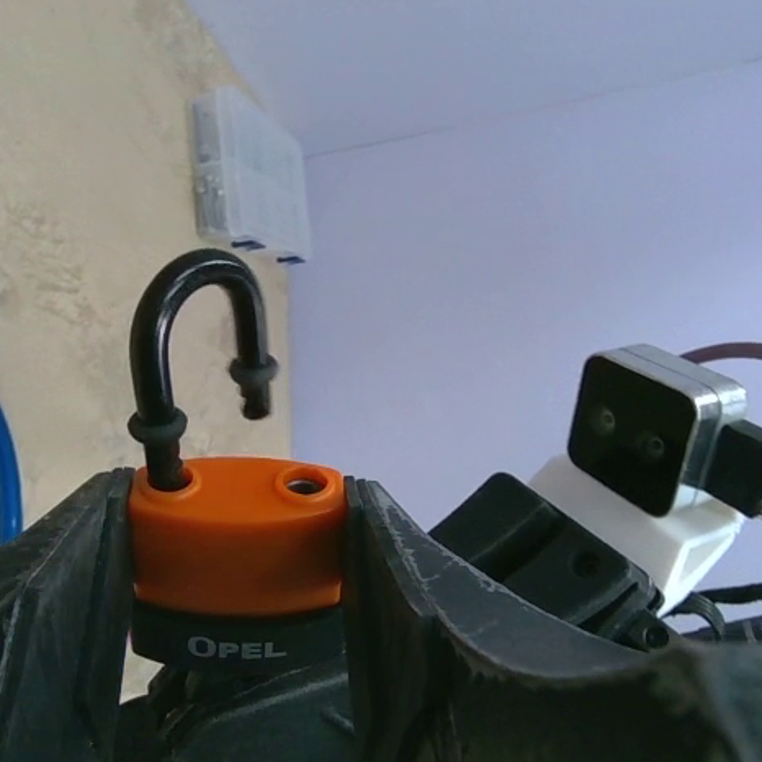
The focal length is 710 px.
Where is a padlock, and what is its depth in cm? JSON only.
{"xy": [236, 519], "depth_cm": 13.0}
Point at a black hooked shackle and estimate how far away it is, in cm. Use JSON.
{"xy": [203, 267], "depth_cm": 12.6}
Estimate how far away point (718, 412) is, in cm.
20.0
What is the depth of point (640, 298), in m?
0.741
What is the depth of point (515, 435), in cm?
76.1
